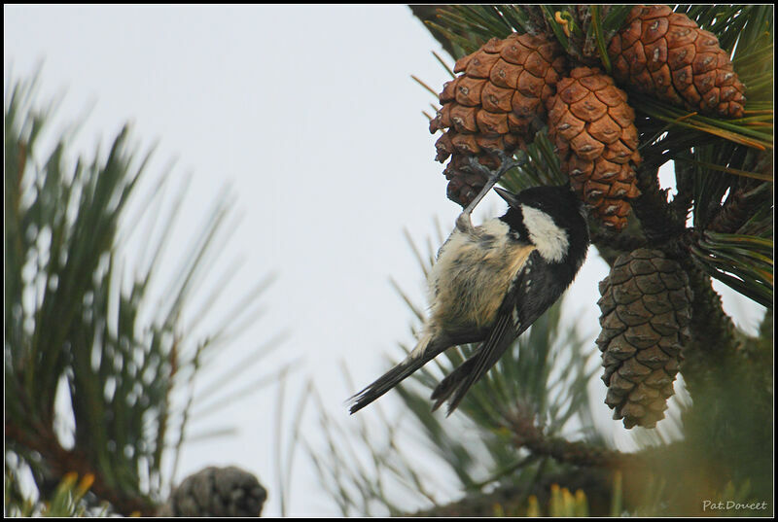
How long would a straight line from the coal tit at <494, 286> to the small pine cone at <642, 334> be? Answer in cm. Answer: Straight line: 11.1cm.
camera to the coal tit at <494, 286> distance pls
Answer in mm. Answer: The camera is 432mm from the coal tit at <494, 286>.
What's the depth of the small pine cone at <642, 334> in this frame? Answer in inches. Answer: About 12.9in from the camera.
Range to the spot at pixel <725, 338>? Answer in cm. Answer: Roughly 34.6cm.
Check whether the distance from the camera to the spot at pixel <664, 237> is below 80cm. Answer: yes
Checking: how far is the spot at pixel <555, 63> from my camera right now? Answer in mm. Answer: Around 320mm.
